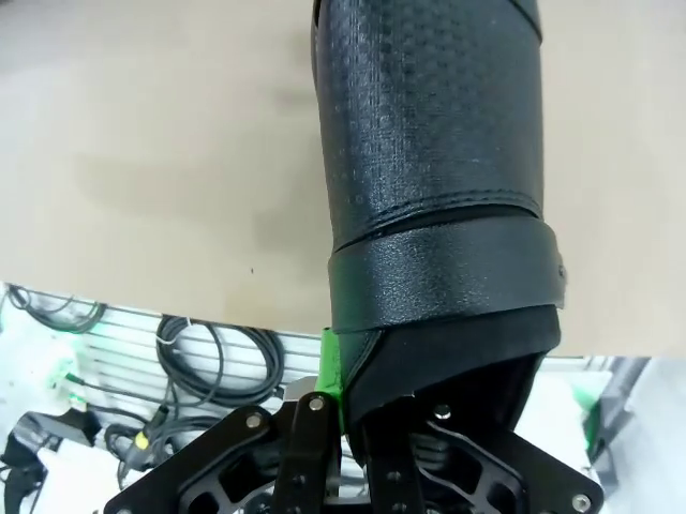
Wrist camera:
Operator: Camera distance of the spot at pixel (123, 129)?
A) 12.0 centimeters B) 6.3 centimeters C) 22.9 centimeters D) 3.3 centimeters
Robot: C
Operator: From the camera, how far is the tan counter at (140, 140)?
A) 39.2 centimeters B) 13.8 centimeters C) 8.2 centimeters D) 23.3 centimeters
Robot: D
Operator: What's farther from the viewpoint: the spot at pixel (599, 19) or the spot at pixel (270, 442)?
A) the spot at pixel (599, 19) B) the spot at pixel (270, 442)
Robot: A
Operator: Work out how far the spot at pixel (673, 341) is from the camera's viewpoint.
A) 28.1 centimeters B) 60.0 centimeters
Robot: A
Operator: how much farther is the spot at pixel (613, 403) compared to the spot at pixel (46, 382)
A) 108.7 centimeters B) 199.7 centimeters
Robot: A
Operator: Please determine how far apart the spot at pixel (135, 328) and the tan counter at (140, 140) are.
A) 149.6 centimeters B) 17.6 centimeters C) 73.3 centimeters D) 35.9 centimeters
Robot: D
